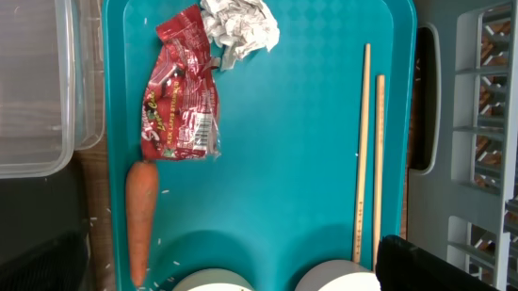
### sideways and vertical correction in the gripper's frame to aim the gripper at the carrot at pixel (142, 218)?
Left: 8.5 centimeters and down: 12.2 centimeters.

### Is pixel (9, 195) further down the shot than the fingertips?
No.

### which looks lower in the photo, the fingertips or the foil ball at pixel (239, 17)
The fingertips.

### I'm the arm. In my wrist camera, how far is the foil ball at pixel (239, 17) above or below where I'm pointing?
Up: 5.1 centimeters.

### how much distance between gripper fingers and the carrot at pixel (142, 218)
21.4 centimeters.

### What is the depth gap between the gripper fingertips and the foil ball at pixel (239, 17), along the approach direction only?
19.6 centimeters.

